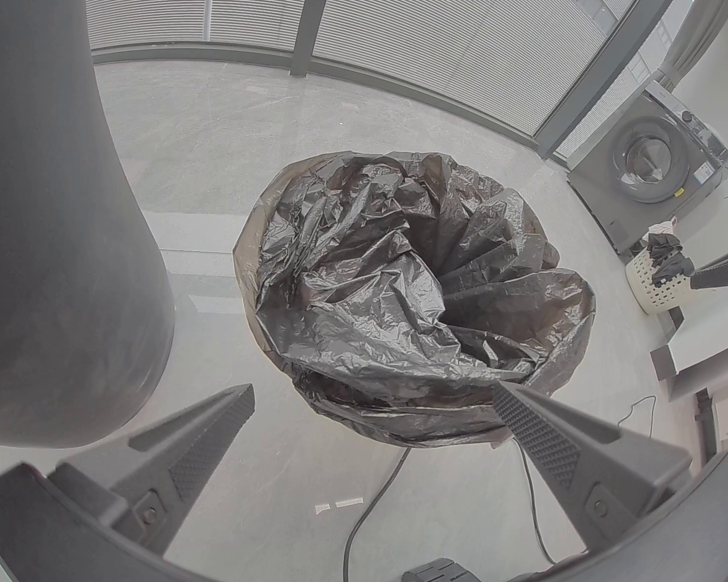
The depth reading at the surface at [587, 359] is 552 millimeters.
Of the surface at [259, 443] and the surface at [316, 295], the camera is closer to the surface at [316, 295].
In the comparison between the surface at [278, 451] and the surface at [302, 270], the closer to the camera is the surface at [302, 270].
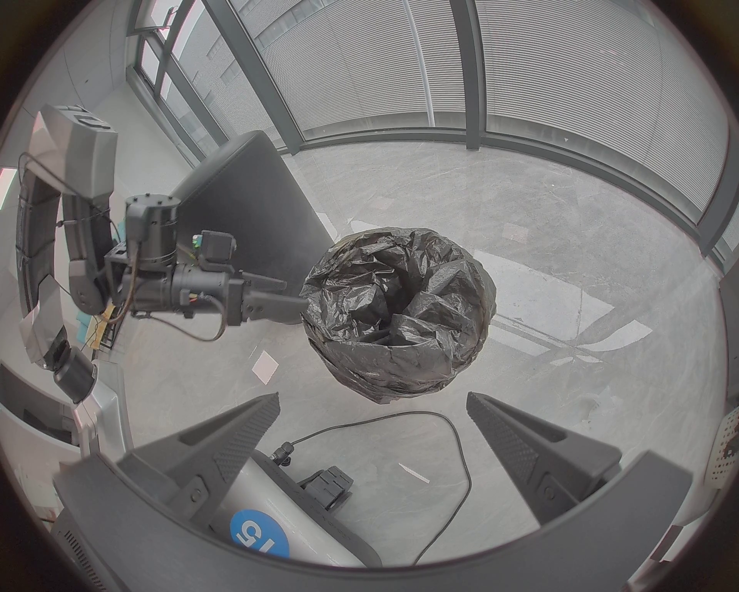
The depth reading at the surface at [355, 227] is 731 millimeters.
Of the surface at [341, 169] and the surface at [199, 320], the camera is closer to the surface at [199, 320].
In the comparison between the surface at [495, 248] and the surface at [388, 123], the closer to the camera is the surface at [495, 248].
